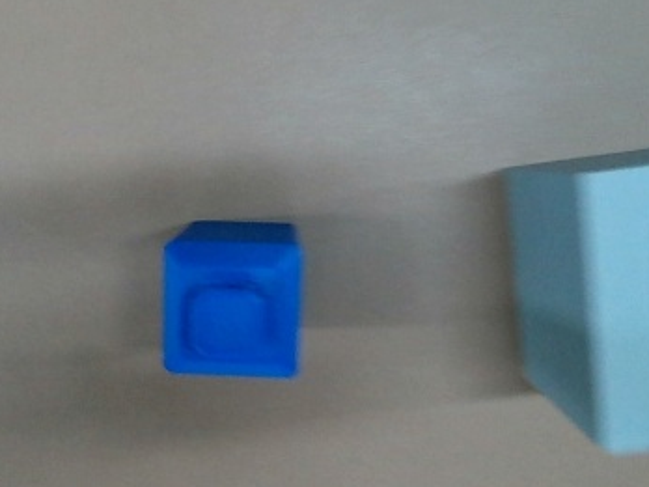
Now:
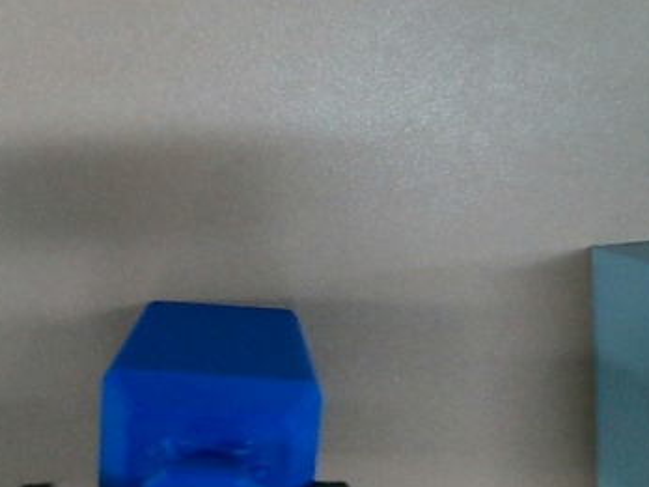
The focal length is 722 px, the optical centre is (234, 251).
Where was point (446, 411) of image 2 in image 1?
[408, 293]
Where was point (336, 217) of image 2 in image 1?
[321, 156]
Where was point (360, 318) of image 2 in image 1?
[342, 227]
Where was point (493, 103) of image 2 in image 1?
[428, 69]
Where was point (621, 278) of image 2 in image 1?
[520, 185]
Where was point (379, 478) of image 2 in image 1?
[362, 344]
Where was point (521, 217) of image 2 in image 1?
[453, 149]
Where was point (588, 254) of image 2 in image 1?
[504, 174]
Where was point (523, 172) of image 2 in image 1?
[452, 117]
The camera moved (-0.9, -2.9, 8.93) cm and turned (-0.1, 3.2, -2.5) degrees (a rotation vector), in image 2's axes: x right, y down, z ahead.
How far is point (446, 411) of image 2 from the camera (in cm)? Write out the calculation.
In image 1: (408, 293)
Lens distortion: small
Corrected for the turn = (408, 293) rotated by (0.1, -3.2, 2.5) degrees = (364, 298)
Shift in y = 298 - 411 = -113 px
Pixels from centre = 298 - 251 = 47 px
Depth = (focal length × move down - pixels from centre × move ahead) / shift = (722 × (-2.9) - 47 × 8.93) / (-113) = (-2093.8 - 419.71) / (-113) = -2513.51 / (-113) = 22.2 cm
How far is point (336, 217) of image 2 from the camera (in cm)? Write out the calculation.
In image 1: (321, 156)
Lens distortion: small
Corrected for the turn = (321, 156) rotated by (0.1, -3.2, 2.5) degrees = (284, 158)
Shift in y = 158 - 217 = -59 px
Pixels from centre = 158 - 251 = -93 px
Depth = (focal length × move down - pixels from centre × move ahead) / shift = (722 × (-2.9) - (-93) × 8.93) / (-59) = (-2093.8 - (-830.49)) / (-59) = -1263.31 / (-59) = 21.4 cm
